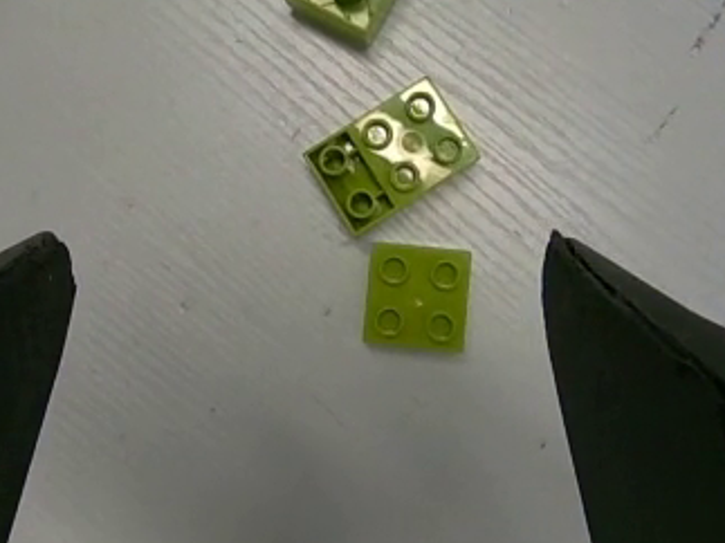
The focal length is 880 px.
Do you know how wide the flat lime lego at column 418, row 295 is? Report lengths in centimetres.
Answer: 3.1 cm.
What depth does the camera see the flat lime lego at column 418, row 295 at? Report lengths in centimetres.
Answer: 27.5 cm.
